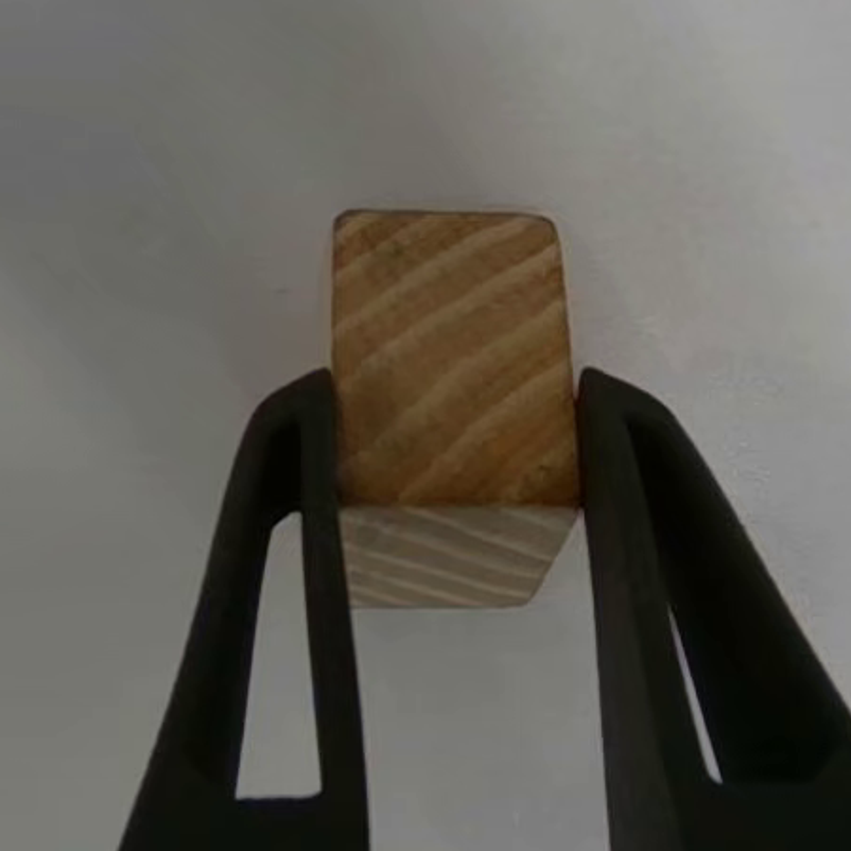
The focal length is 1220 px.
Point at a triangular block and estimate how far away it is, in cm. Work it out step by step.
Pixel: (454, 356)
Edges: (337, 412), (573, 402)
Size in the image = √((573 - 337)² + (412 - 402)²) = 236 px
Actual size ≈ 2.3 cm
Distance from the camera = focal length × actual size / size in the image = 1220 × 2.3 / 236 = 11.9 cm
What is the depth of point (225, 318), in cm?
13.9
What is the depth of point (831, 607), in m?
0.16
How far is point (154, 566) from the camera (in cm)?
14.9
